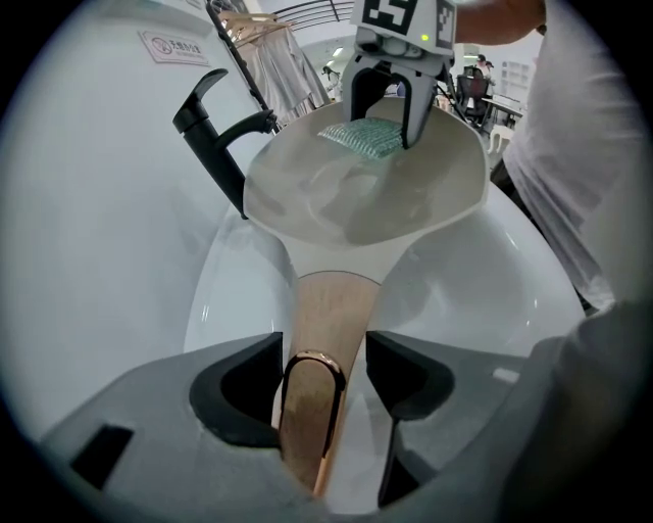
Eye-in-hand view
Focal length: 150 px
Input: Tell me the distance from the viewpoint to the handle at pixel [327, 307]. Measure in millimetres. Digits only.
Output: 81
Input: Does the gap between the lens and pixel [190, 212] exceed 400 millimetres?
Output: no
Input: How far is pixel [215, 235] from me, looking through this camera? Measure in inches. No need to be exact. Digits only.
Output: 10
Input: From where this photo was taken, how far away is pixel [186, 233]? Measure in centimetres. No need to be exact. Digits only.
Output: 20
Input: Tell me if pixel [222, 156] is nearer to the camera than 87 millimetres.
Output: no
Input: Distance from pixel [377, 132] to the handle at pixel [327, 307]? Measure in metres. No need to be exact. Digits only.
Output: 0.20
